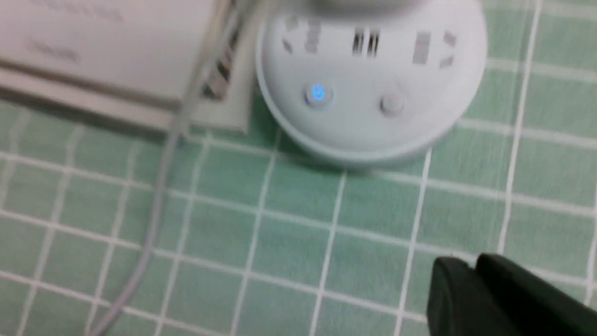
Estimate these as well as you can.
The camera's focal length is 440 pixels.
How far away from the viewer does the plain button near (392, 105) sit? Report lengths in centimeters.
24.6 centimeters
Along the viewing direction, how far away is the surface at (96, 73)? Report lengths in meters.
0.276 meters
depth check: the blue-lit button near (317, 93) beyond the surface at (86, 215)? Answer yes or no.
No
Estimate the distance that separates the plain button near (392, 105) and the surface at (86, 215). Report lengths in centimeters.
21.7 centimeters
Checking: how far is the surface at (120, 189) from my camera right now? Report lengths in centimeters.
30.2 centimeters
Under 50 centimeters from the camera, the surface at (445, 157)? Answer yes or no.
Yes
